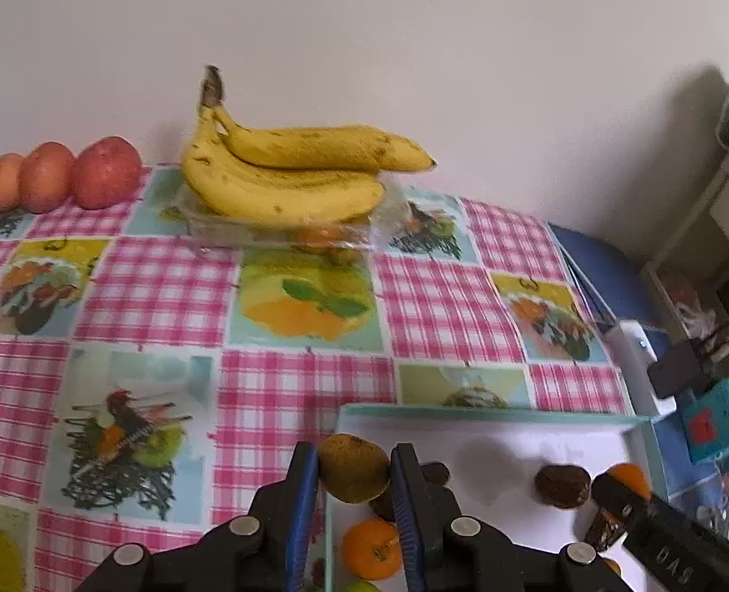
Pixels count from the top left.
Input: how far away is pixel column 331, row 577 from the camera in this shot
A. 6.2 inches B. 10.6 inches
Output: A.
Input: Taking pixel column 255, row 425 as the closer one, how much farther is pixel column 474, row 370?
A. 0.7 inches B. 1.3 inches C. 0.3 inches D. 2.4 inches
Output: D.
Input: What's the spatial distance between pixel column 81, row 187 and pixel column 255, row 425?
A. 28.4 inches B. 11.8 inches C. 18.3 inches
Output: B.
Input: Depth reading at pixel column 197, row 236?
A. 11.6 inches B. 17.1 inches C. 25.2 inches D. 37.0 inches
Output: A.
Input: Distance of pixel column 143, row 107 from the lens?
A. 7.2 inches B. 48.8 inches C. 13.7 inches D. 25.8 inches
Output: C.
